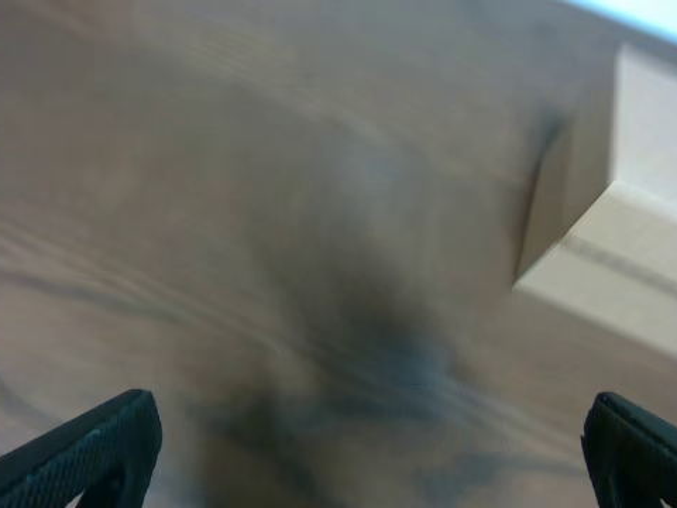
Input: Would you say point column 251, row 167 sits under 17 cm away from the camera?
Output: no
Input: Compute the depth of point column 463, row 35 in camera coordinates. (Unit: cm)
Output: 43.3
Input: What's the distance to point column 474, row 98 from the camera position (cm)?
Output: 38.4
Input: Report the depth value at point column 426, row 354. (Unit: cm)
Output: 25.3
